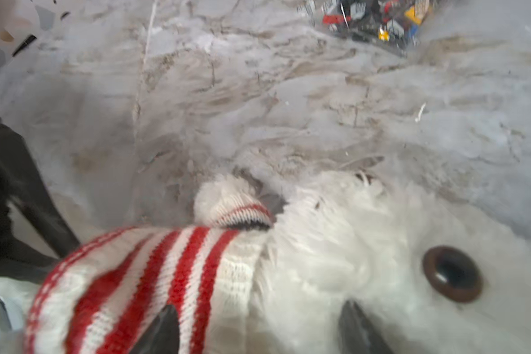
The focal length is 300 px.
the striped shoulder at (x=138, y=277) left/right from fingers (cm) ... 5 left
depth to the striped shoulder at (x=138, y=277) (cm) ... 12
